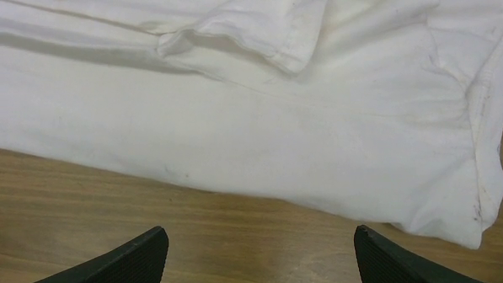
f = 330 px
The separation between the fingertips and the white cloth at <382, 133> measures 6.0 inches.
